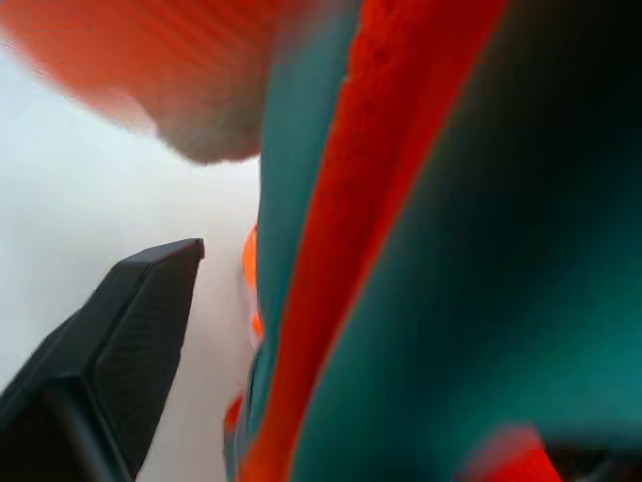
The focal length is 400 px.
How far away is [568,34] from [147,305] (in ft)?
0.237

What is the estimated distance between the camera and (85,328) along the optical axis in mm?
61

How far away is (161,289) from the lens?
7.6 centimetres

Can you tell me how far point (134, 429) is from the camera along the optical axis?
2.55 inches

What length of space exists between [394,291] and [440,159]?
0.057 feet

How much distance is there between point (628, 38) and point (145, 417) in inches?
3.35

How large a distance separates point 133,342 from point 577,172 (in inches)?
2.68

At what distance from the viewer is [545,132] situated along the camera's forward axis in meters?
0.047

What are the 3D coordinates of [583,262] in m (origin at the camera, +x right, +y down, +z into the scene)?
(0.033, 0.003, 0.048)

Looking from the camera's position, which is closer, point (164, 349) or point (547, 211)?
point (547, 211)

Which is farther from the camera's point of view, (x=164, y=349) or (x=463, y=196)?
(x=164, y=349)

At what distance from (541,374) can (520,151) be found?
3.0cm

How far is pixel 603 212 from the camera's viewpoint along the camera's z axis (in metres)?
0.046

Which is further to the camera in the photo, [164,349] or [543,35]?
[164,349]

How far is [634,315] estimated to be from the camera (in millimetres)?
46

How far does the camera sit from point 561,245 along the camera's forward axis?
0.158 feet

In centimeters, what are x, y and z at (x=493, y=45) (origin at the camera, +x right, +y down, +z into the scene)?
(2.3, -2.5, 4.9)

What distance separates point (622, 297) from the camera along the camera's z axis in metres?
0.047

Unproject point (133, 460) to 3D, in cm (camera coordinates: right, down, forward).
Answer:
(-3.1, 3.7, 6.6)

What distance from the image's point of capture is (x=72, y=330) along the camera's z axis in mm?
62
